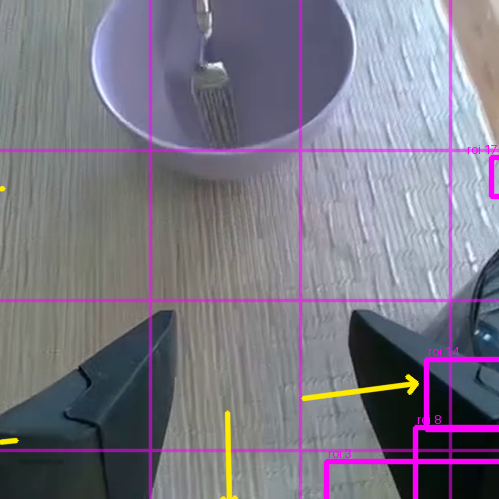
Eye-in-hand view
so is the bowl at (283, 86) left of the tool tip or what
Nope
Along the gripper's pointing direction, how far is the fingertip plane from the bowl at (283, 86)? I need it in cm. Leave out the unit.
22
